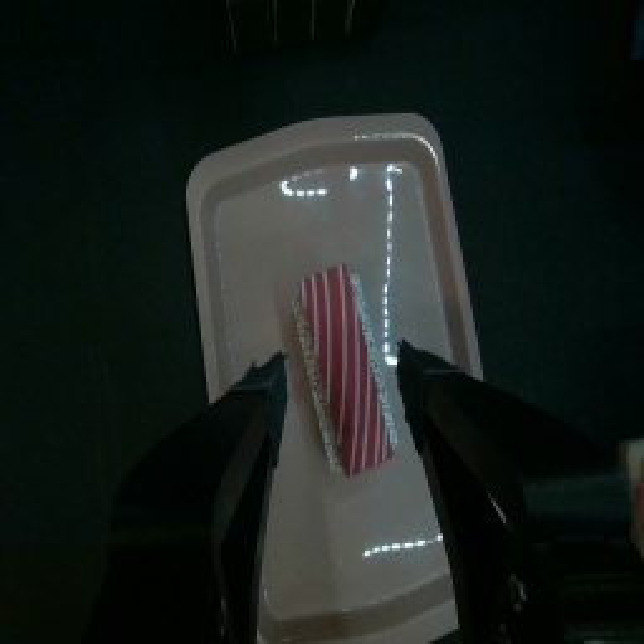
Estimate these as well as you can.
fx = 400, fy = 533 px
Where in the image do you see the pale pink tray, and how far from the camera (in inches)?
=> <240, 227>, 9.1 inches
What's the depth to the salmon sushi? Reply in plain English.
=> The depth is 7.7 inches.
